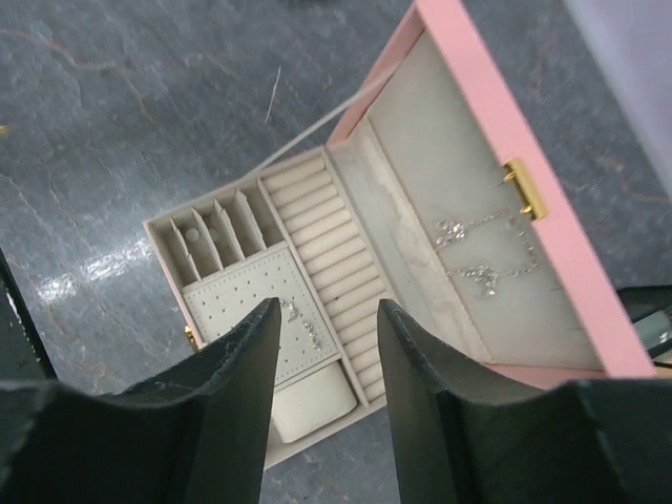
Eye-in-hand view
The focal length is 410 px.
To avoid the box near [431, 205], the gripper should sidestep left.
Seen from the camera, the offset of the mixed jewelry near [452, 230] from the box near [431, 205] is 13 mm right, 19 mm down and 10 mm back.
